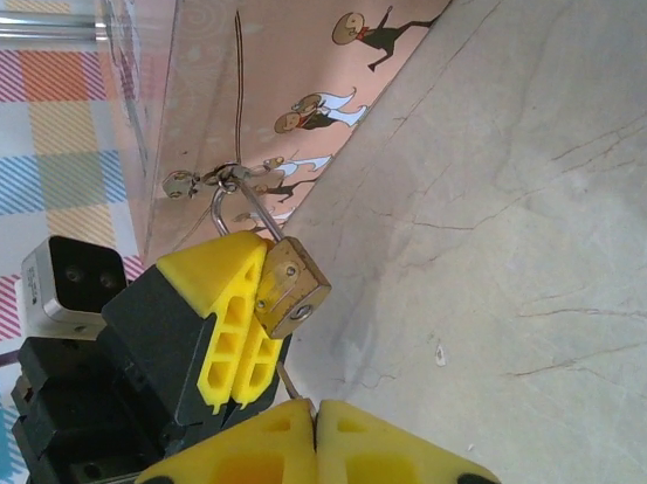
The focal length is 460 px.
Operator: What's the as-the-crow-flies distance from the key @ (287, 380) to point (59, 104) in millimetres?
Robot: 697
Operator: Which is the more distant of the brass padlock @ (291, 288) and the key @ (287, 380)?
Robot: key
Operator: Depth check: which is nearer the camera, point (59, 104) or point (589, 170)?
Robot: point (589, 170)
